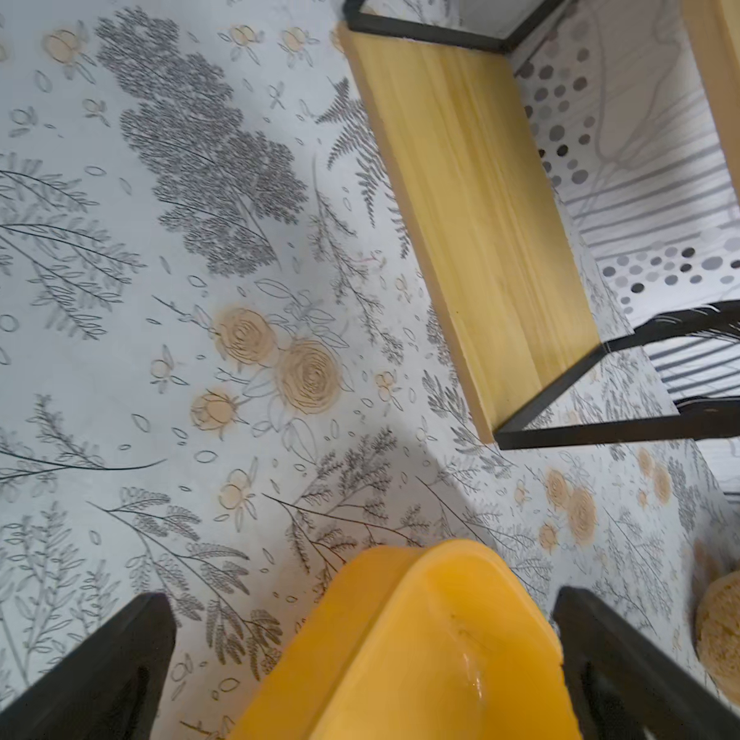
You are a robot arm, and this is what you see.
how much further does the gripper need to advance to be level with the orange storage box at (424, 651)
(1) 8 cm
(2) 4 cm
1
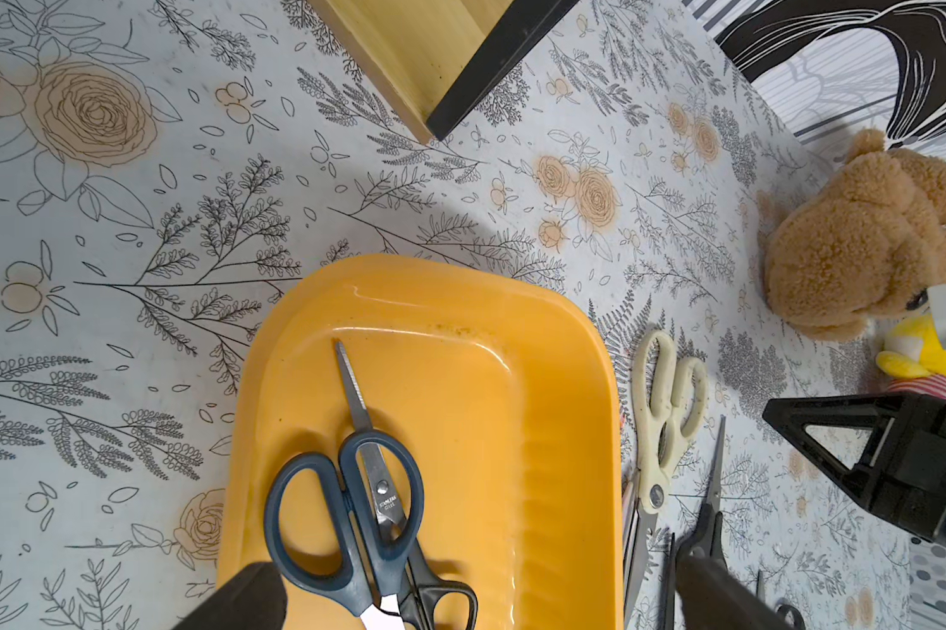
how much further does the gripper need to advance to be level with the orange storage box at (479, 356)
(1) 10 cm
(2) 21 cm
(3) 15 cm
3
